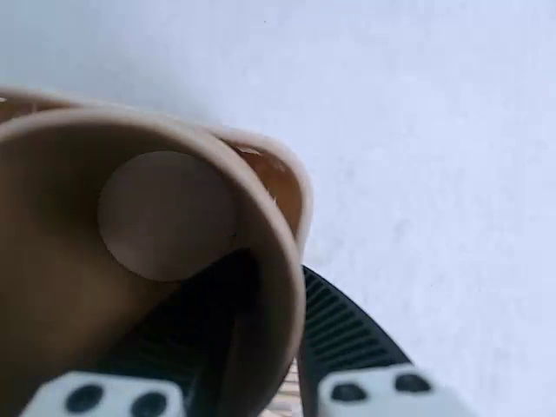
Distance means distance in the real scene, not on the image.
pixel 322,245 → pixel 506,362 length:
136 mm
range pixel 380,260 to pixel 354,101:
103 mm
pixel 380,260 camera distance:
250 mm
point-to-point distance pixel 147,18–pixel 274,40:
85 mm
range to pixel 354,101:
253 mm
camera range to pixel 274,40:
255 mm
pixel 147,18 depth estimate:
257 mm
